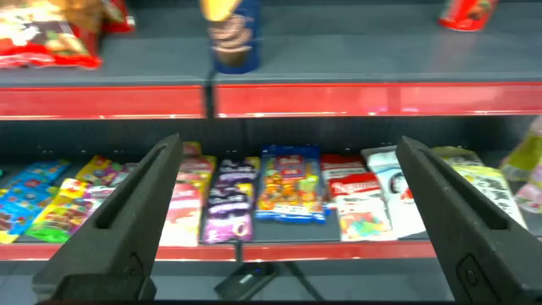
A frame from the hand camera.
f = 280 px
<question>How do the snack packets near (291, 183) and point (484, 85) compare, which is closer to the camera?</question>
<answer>point (484, 85)</answer>
